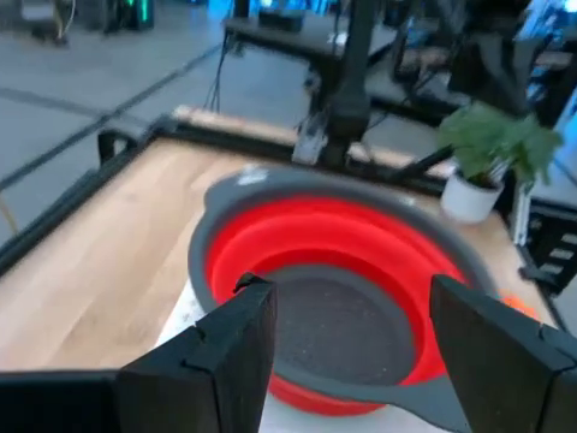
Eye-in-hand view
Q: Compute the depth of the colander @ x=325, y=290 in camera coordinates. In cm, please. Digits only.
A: 33.5
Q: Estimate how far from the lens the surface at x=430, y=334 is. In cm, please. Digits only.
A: 27.7
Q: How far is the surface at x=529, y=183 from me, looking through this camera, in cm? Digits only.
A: 59.8
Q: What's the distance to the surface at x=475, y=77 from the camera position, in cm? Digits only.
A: 34.7
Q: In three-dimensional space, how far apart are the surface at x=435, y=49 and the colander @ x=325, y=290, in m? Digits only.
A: 0.239
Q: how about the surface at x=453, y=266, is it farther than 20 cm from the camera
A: yes
